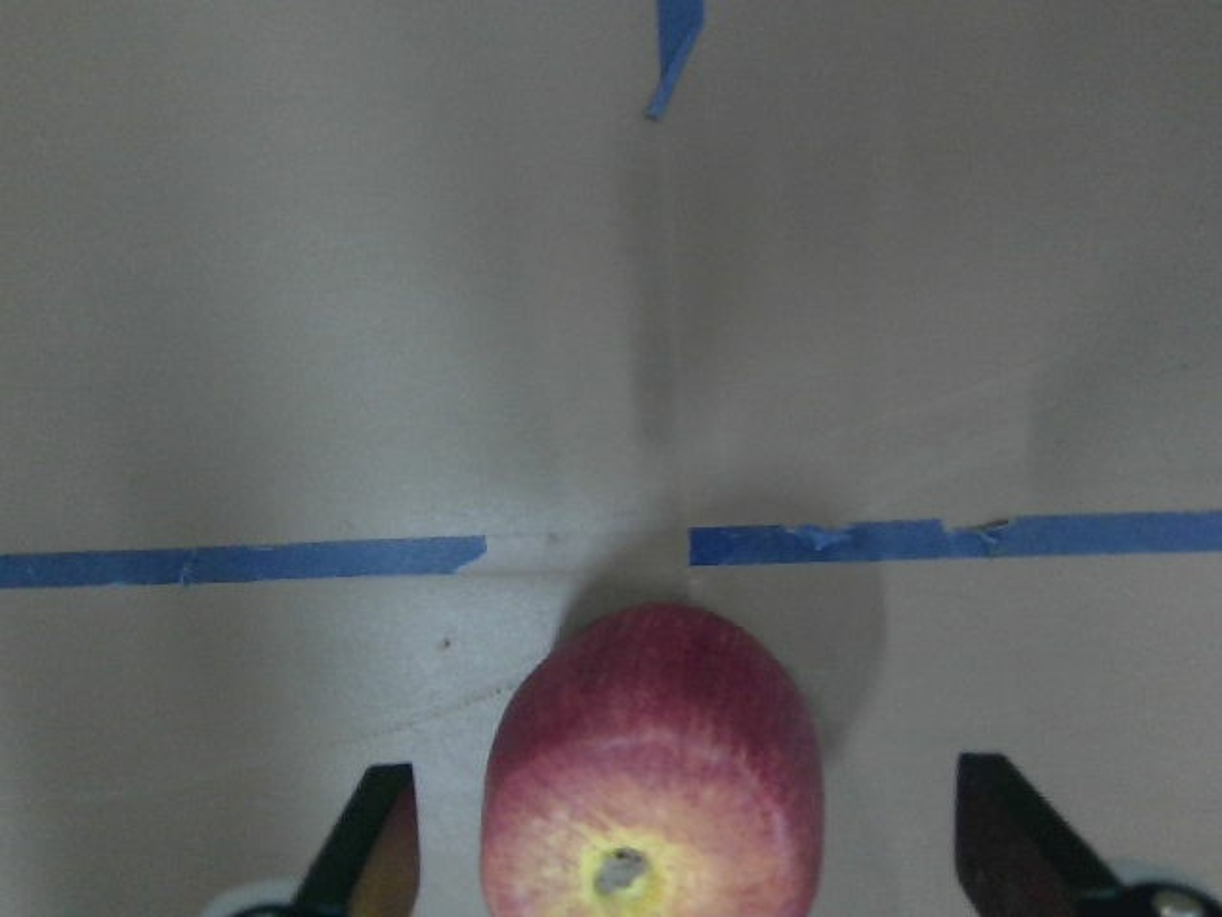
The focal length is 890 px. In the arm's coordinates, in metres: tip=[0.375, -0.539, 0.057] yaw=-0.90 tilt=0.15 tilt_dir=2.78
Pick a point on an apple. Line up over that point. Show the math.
Apple: at (655, 782)
Spot straight below the gripper: (681, 768)
Gap right in the picture ~ -0.005 m
Gap up in the picture ~ -0.003 m
Picture right, in the arm's axes = (cos(yaw), sin(yaw)) = (cos(-0.90), sin(-0.90)) = (0.622, -0.783)
Picture up, in the arm's axes = (-sin(yaw), cos(yaw)) = (0.783, 0.622)
Move = gap right * picture right + gap up * picture up = -0.005 * (0.622, -0.783) + (-0.003) * (0.783, 0.622) = (-0.005, 0.002) m
Target = tip + move = (0.375, -0.539) + (-0.005, 0.002) = (0.370, -0.537) m
Length of the move = sqrt((-0.005)**2 + 0.002**2) = 0.005 m
Lined up before moving (within 0.02 m)? 0.005 < 0.02, so yes
